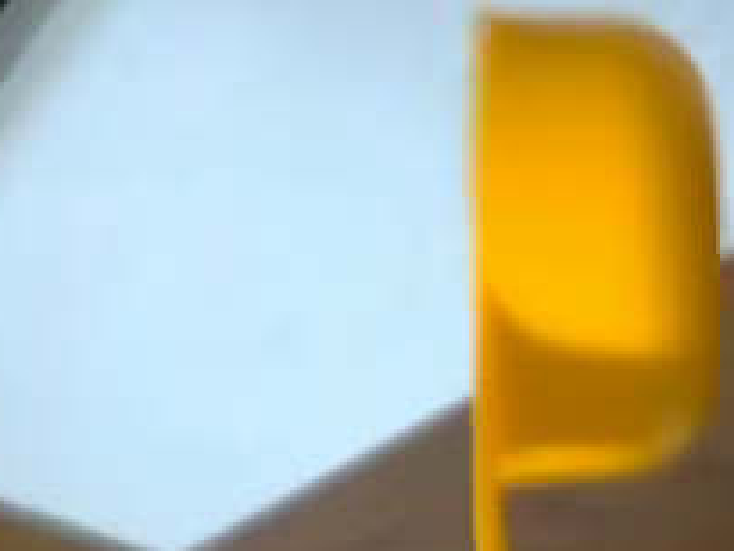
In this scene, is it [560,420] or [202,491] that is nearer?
[560,420]

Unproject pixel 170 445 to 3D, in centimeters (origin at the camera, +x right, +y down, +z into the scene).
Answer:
(-15.4, 13.6, 93.2)

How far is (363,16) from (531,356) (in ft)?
1.567

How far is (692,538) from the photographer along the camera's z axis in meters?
0.579

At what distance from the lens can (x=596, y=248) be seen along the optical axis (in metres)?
0.107

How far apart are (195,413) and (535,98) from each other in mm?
795

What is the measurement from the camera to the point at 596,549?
2.078 feet

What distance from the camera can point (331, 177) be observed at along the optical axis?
658 millimetres

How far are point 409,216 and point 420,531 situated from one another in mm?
236

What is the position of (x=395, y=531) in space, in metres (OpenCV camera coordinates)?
(0.021, 0.181, 0.809)

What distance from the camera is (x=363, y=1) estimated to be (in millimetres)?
558

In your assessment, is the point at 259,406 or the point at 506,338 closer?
the point at 506,338

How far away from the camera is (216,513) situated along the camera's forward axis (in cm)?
101.7

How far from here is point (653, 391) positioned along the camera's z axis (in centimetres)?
10.5

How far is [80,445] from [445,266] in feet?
1.301

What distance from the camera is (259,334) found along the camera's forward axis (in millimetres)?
789

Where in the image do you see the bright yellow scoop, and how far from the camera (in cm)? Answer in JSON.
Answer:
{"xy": [592, 241], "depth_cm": 10.7}

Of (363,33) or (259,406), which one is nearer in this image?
(363,33)
